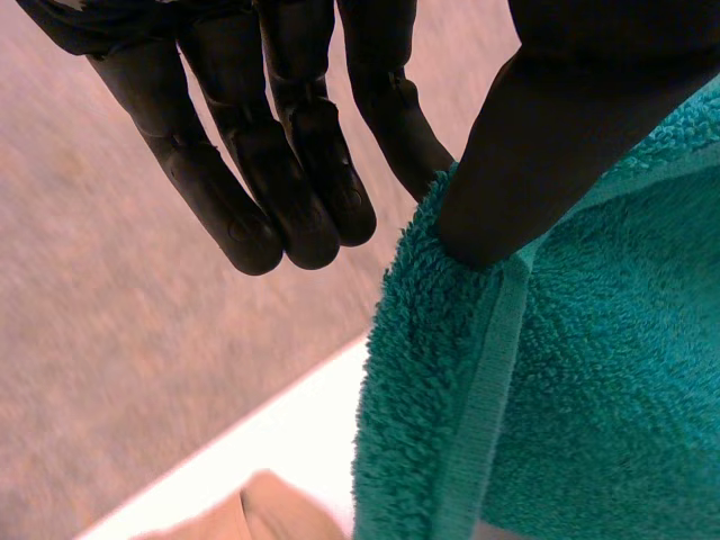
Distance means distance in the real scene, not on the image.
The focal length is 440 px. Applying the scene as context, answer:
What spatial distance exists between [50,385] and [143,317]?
0.136 meters

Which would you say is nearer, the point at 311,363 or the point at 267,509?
the point at 267,509

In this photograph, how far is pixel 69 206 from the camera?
541mm

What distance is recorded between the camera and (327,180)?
134 mm

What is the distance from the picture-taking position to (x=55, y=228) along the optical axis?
0.539 meters

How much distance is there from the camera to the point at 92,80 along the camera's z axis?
53.3 centimetres

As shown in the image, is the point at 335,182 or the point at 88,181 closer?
the point at 335,182

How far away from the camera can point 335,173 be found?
0.441 feet

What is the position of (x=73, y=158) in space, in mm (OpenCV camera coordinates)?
(-352, -142, 536)

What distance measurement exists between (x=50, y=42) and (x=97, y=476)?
1.793ft

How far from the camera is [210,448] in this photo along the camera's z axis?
62.4cm

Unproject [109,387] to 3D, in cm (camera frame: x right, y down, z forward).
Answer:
(-33.2, 15.1, 57.9)

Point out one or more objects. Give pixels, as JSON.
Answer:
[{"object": "towel", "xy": [561, 393]}]

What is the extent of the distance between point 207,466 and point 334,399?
0.643ft

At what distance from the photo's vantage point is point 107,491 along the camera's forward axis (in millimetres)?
590

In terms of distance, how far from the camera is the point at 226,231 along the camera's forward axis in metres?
0.120

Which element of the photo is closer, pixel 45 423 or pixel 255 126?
pixel 255 126

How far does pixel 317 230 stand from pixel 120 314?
0.546 metres
